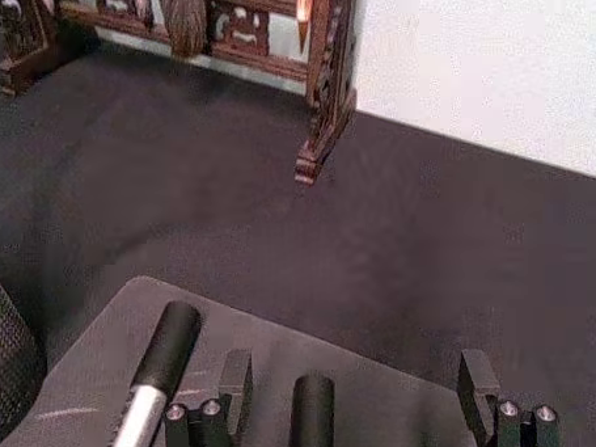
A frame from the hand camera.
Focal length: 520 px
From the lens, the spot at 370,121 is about 41.3 centimeters away.
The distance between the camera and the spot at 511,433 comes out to 13.9 centimeters.
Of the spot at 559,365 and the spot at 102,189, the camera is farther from the spot at 102,189.
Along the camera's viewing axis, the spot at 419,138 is 40.0 centimeters out.
